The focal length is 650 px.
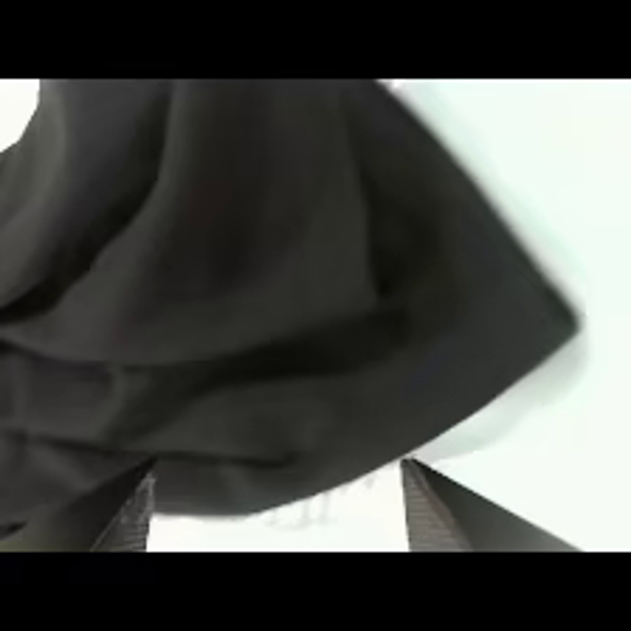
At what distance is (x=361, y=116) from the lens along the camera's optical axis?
0.679 feet

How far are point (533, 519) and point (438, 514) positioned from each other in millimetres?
75

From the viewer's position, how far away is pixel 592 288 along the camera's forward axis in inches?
7.28

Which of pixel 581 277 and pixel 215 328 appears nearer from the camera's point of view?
pixel 581 277

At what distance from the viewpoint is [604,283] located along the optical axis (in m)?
0.18

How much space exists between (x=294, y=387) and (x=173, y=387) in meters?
0.06

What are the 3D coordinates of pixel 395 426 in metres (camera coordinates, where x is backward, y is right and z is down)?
(-0.241, 0.045, 0.028)

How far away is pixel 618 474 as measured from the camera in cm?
19.8

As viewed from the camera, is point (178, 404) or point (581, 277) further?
point (178, 404)

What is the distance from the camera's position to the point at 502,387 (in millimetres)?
212

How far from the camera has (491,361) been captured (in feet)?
0.69

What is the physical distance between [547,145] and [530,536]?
108 mm

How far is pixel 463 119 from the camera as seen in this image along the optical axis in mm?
193

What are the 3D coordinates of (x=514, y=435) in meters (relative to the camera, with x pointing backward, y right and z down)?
(-0.215, 0.080, 0.028)

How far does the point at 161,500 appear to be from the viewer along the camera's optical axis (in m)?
0.32

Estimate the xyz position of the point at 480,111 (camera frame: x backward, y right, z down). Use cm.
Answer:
(-19.0, 6.1, -7.0)

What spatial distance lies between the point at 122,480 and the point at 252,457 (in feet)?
0.36

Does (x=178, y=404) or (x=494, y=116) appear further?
(x=178, y=404)

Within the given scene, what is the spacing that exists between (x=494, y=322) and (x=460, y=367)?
2.0cm

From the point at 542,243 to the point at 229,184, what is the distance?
0.11 meters

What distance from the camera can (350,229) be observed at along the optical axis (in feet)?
0.71
